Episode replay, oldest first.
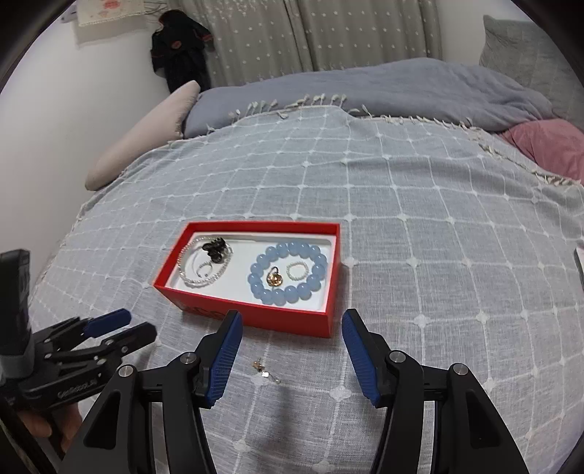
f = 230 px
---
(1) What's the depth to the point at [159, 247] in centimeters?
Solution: 32.6 cm
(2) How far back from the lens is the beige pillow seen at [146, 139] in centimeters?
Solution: 64.9 cm
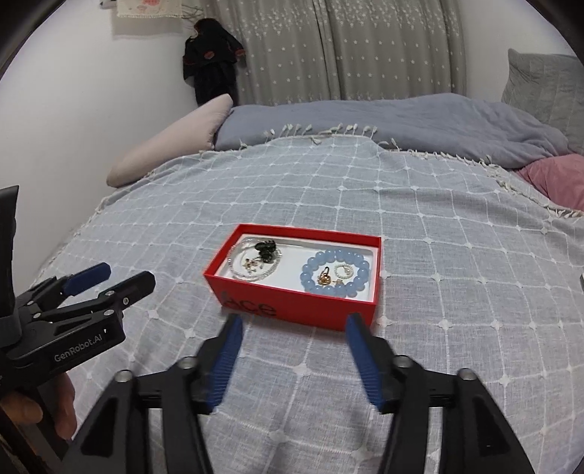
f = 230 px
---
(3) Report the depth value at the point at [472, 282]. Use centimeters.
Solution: 22.7 cm
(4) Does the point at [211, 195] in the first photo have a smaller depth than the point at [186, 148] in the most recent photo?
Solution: yes
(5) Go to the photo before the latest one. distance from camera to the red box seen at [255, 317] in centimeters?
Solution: 18.8 cm
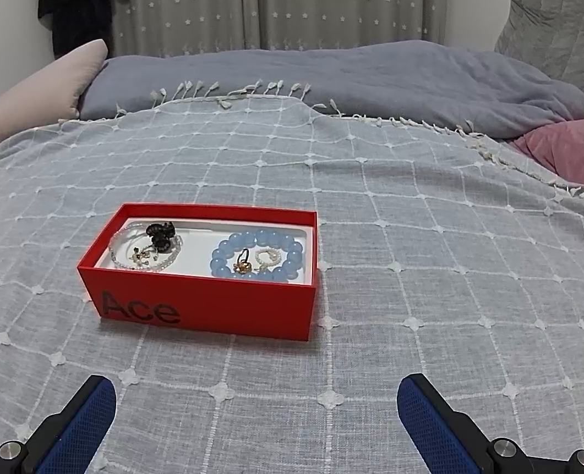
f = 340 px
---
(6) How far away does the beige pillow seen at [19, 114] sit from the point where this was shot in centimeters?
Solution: 65.1 cm
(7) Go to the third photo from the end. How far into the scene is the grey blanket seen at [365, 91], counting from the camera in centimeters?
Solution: 52.7 cm
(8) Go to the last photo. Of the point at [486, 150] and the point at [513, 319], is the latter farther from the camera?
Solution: no
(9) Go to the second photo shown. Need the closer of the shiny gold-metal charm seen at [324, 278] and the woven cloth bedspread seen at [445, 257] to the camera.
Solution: the shiny gold-metal charm
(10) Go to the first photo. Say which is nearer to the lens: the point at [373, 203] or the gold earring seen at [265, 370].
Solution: the gold earring seen at [265, 370]
